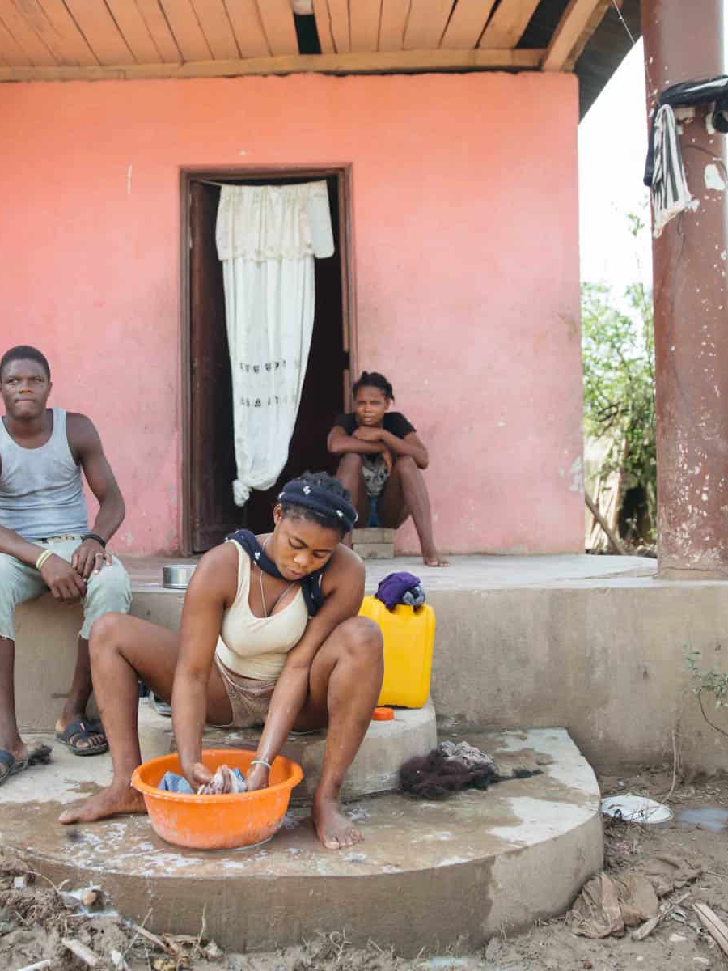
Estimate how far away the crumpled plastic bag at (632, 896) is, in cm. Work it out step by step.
Edge pixels: (566, 919), (698, 870)
Physical size ≈ 39.2 cm
Size in pixels = √((698 − 566)² + (919 − 870)²) = 141 px
Focal length ≈ 930 px
Depth = focal length × physical size ÷ size in pixels = 930 × 39.2 ÷ 141 = 258.6 cm
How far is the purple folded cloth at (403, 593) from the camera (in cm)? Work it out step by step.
Edge pixels: (373, 593), (425, 593)
Physical size ≈ 17.5 cm
Size in pixels = 425 − 373 = 52 px
Depth = focal length × physical size ÷ size in pixels = 930 × 17.5 ÷ 52 = 313.0 cm
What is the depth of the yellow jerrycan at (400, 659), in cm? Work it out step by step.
Edge pixels: (398, 605), (397, 708)
Physical size ≈ 34.6 cm
Size in pixels = √((398 − 397)² + (708 − 605)²) = 103 px
Depth = focal length × physical size ÷ size in pixels = 930 × 34.6 ÷ 103 = 312.4 cm
